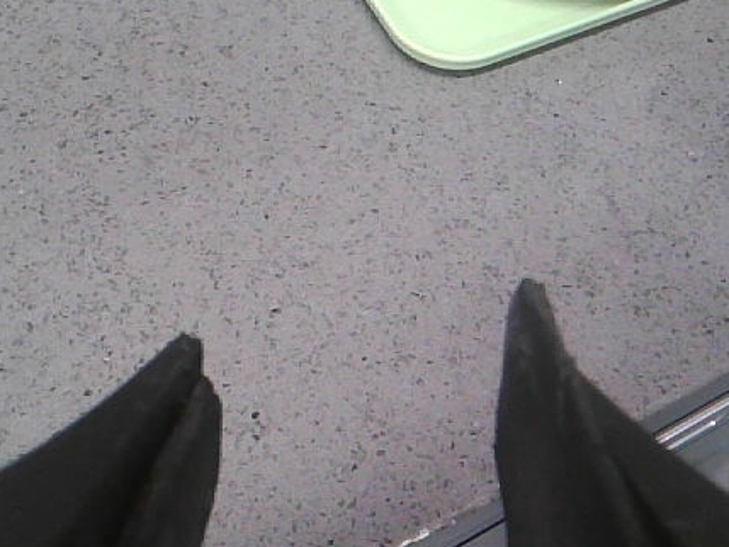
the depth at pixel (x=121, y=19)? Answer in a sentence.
I'd say 396 millimetres.
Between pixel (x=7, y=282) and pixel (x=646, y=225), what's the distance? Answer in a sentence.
I'd say 259 millimetres.
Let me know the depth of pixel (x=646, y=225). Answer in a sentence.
I'd say 351 millimetres.
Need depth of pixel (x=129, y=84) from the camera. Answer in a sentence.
It's 377 millimetres away.
